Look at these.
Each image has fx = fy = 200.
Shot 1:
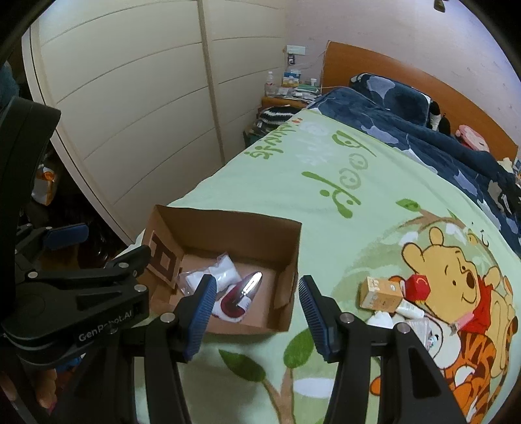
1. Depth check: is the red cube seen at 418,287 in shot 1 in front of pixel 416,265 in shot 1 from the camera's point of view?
yes
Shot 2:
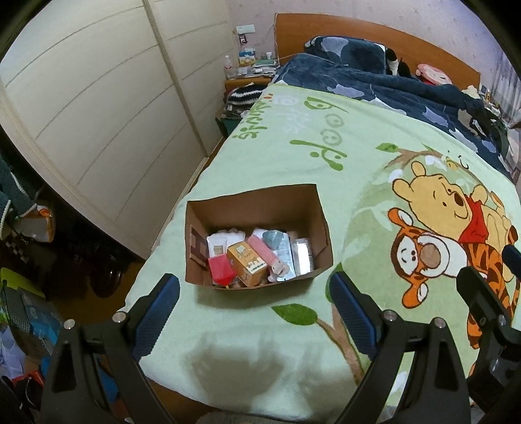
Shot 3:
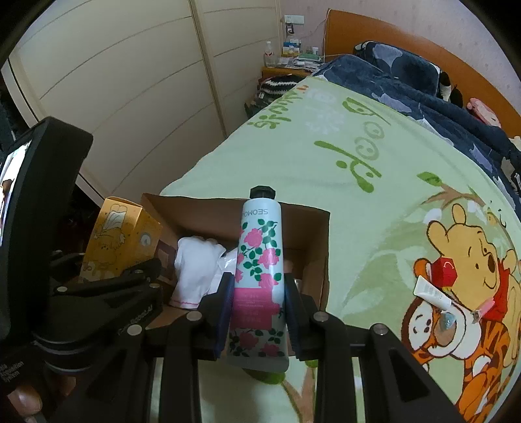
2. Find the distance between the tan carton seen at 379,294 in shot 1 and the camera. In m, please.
0.306
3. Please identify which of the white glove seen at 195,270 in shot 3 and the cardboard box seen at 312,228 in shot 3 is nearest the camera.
cardboard box
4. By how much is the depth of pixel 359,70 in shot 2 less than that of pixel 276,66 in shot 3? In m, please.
0.212
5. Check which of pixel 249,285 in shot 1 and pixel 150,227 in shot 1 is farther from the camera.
pixel 249,285 in shot 1
